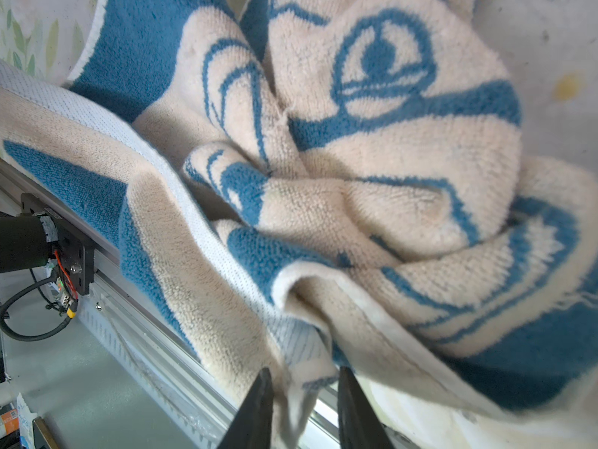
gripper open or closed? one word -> Open
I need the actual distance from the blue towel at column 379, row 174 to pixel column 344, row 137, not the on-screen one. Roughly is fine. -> Roughly 21 mm.
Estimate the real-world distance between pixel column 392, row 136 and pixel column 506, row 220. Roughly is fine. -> Roughly 39 mm.
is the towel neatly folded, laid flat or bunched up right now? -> bunched up
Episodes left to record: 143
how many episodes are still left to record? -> There are 143 episodes left to record.
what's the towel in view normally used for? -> It's normally used for drying things off, like skin or hands.
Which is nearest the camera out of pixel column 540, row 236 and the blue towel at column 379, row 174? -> Pixel column 540, row 236.
